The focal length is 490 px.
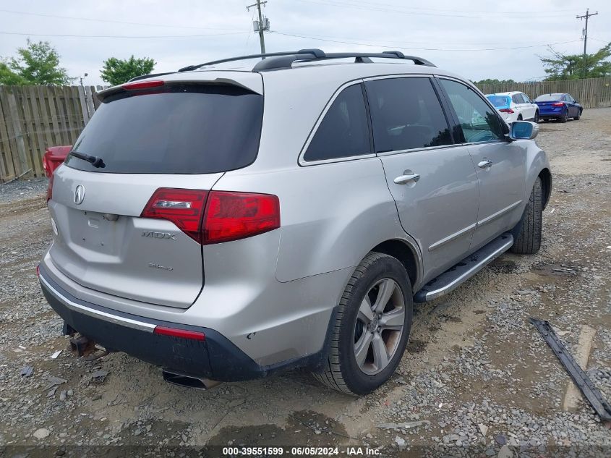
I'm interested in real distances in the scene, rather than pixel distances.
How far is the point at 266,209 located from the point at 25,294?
11.1 feet

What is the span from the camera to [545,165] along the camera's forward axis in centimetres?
488

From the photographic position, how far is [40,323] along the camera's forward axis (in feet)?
12.7

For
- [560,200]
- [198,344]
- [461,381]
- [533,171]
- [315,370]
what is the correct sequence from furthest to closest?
[560,200] > [533,171] > [461,381] > [315,370] > [198,344]

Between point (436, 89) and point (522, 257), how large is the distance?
7.60 feet

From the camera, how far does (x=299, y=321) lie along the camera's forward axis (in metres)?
2.24

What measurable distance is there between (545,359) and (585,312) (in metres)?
0.88

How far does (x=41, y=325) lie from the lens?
12.6 feet

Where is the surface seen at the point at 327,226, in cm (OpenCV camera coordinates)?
(10, -1, 229)

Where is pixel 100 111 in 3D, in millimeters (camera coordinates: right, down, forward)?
(-1200, -684, 2887)

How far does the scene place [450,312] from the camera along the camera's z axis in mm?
3875

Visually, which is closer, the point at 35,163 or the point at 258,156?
the point at 258,156

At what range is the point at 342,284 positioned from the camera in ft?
7.81

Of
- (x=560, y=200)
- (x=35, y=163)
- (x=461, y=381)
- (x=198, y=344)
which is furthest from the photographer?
(x=35, y=163)

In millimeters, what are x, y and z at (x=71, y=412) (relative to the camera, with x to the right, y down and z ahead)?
(-1325, 1035, 2795)

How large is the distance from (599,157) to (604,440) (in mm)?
10870

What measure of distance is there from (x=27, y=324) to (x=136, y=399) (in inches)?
61.1

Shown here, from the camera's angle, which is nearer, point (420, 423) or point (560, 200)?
point (420, 423)

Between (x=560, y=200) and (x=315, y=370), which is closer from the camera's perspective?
(x=315, y=370)

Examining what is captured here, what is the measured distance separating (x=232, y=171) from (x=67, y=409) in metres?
1.79

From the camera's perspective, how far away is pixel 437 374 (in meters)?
3.02

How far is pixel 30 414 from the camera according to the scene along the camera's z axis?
9.11 ft

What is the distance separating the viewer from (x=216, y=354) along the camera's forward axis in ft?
6.73
